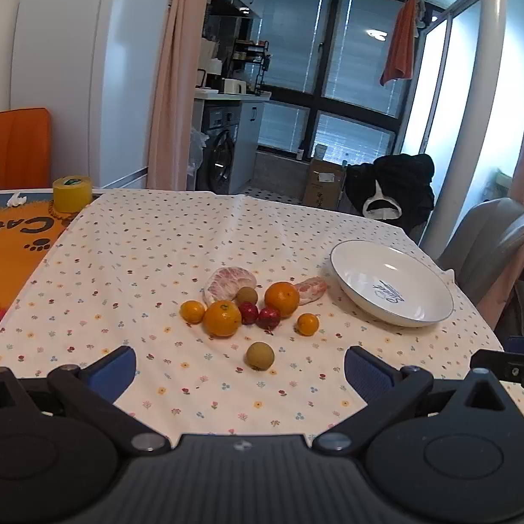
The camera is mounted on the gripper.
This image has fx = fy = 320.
Suppose the small tan round fruit at <260, 357> were placed in the yellow tape roll's spot. Would it appear smaller in the camera image than it does now?
Yes.
Which would need a smaller patch of clear table to be put down, the small tan round fruit at <260, 357> or the yellow tape roll?
The small tan round fruit.
In which direction, rightward or leftward from the camera, would a sideways sweep of the small tan round fruit at <260, 357> bring it into contact with the yellow tape roll?
Leftward.
In which direction, left or right, would the yellow tape roll travel across the frame if it were taken away from the middle?
Left.
If a depth map placed the yellow tape roll at the distance where the small tan round fruit at <260, 357> really is, would the mapped distance for the yellow tape roll be too low or too high?
Too low.
Does the part of the white plate at <397, 289> fall inside the left half of the frame?
No.
